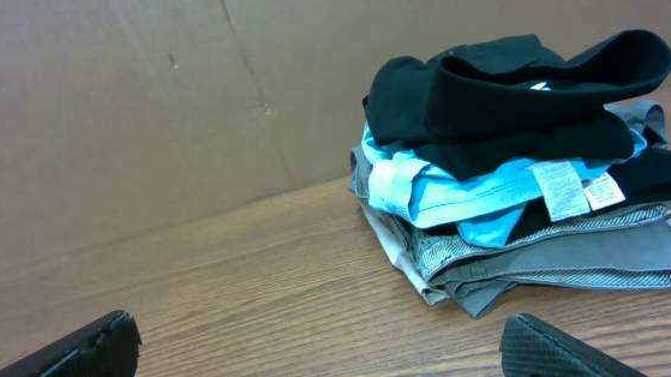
How far back from the lens is the light blue shirt located at 466,192, in meters? -> 0.306
Estimate the camera's range to the brown cardboard wall located at 119,96. (Unit: meters) -> 0.573
Which is further off, the point at 481,10 or the point at 41,340? -> point at 481,10
Tell me the distance between the camera and the point at 382,257. (Unit: meters) -> 0.425
In this picture, how far from the camera is the point at 108,329, in meters? -> 0.080
Give me the range from the camera to the point at 627,19. (Unit: meters) -> 0.562
I'd like the distance from the camera to the point at 249,304. (Unit: meters) -> 0.419
How far back from the lens is the point at 81,61, in meters? -> 0.548
